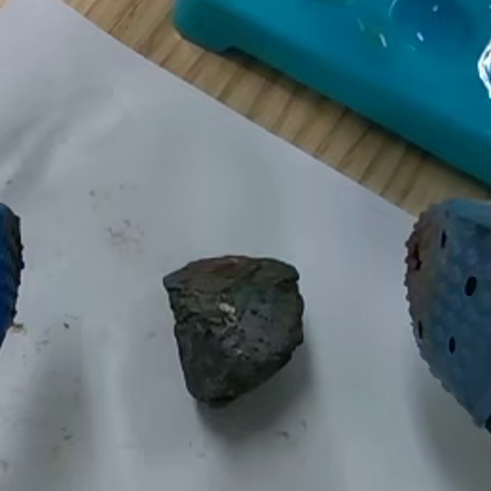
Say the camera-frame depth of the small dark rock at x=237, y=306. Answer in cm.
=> 12.4 cm
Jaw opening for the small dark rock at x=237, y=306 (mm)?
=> 21 mm
